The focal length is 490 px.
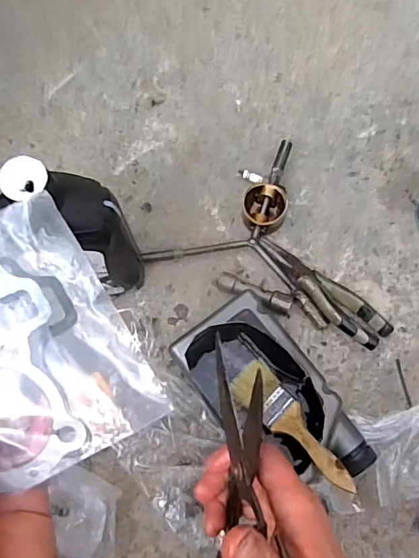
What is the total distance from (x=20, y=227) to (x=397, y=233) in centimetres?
47.8

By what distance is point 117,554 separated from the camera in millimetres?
500

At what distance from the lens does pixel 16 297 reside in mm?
262

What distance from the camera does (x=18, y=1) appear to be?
733mm

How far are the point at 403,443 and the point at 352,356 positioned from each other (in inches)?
4.47

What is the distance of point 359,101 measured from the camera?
67.3 centimetres

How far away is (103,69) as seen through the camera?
69.6 cm

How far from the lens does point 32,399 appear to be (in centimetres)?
26.5

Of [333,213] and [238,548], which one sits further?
[333,213]

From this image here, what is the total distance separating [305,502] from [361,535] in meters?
0.28

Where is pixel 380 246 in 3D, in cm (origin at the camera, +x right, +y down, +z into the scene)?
(21.2, -3.3, 60.9)

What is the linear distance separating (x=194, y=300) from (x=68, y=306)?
12.85 inches

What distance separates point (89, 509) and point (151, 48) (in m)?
0.58

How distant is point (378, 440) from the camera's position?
51.7 centimetres

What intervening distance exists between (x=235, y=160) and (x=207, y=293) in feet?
0.59

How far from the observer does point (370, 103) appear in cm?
67.2

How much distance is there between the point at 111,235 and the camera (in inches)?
18.14

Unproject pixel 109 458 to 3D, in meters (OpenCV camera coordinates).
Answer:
(-0.111, 0.205, 0.530)

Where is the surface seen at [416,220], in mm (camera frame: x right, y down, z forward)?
(258, -65, 613)
